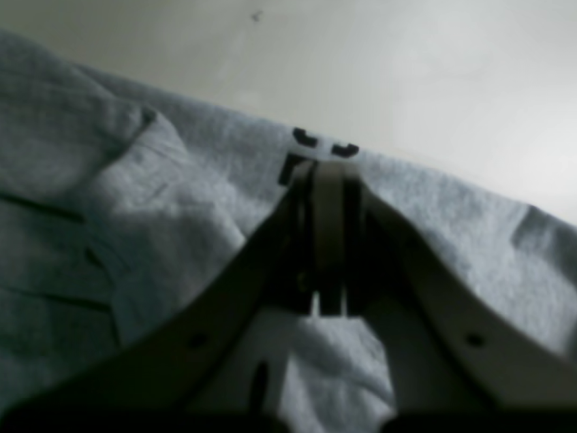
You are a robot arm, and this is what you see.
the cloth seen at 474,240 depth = 17.5 cm
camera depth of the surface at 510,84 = 19.3 cm
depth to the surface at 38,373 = 18.9 cm
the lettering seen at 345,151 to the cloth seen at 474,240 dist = 8.3 cm
